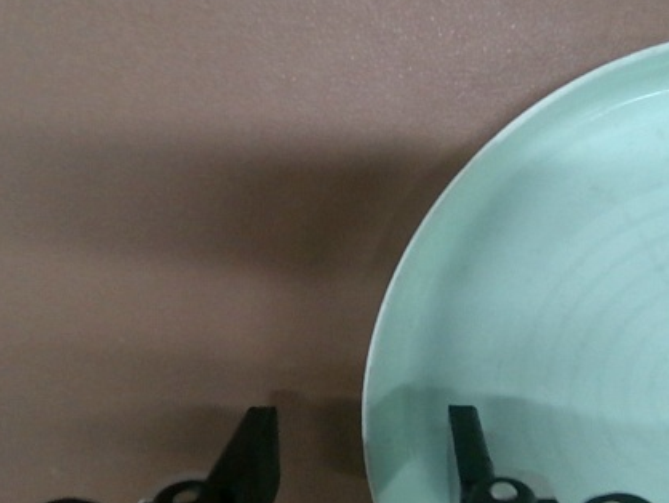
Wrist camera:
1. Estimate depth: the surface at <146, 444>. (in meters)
roughly 0.178 m
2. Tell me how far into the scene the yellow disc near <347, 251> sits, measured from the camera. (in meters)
no yellow disc in this image
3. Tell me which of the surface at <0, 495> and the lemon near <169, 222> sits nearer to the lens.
not in frame
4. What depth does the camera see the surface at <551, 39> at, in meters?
roughly 0.143 m
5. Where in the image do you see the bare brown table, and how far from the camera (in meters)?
<202, 56>, 0.152 m
